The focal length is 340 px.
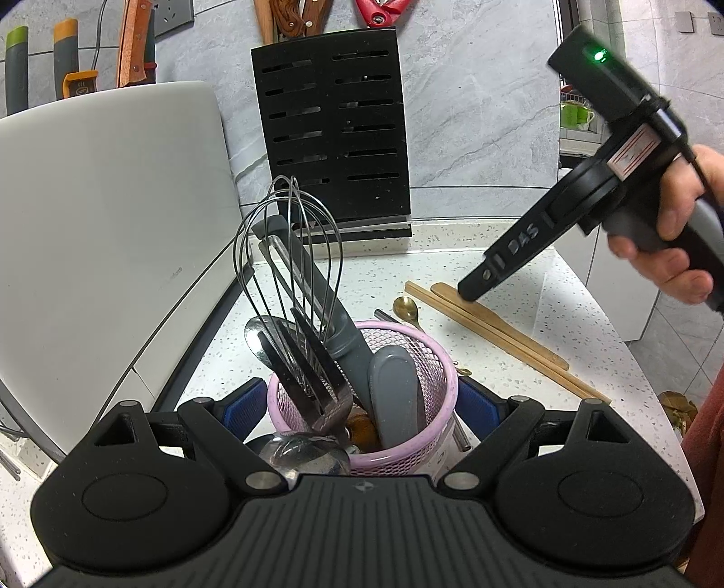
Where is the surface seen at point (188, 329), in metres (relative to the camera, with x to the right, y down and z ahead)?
(-0.170, 0.027, 0.296)

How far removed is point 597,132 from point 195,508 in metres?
1.830

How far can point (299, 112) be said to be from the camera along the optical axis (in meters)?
0.315

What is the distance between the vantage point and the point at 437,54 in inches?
12.01

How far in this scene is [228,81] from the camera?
1.086 feet

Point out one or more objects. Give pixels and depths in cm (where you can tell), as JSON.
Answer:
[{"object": "black knife block", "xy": [335, 126], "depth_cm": 32.2}, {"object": "white appliance", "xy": [104, 217], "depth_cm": 18.2}, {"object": "whisk", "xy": [289, 253]}, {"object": "grey spatula", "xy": [393, 398], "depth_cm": 13.0}, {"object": "chopsticks", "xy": [498, 334], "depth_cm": 28.5}, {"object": "pink mesh utensil cup", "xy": [434, 362]}]

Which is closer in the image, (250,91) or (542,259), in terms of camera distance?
(250,91)

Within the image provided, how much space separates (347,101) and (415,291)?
0.709 ft

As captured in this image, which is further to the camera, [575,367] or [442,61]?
[442,61]

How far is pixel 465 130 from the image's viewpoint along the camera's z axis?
0.357 m

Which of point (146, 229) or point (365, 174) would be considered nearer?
point (146, 229)

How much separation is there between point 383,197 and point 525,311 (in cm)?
19.6

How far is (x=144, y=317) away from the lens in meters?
0.231

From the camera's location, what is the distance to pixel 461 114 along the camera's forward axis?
1.137 feet

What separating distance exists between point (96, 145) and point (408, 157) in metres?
0.336

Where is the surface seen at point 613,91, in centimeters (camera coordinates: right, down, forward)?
(10.8, -9.1, 9.3)

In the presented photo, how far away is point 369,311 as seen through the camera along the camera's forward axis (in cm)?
34.4

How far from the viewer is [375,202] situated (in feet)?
1.209
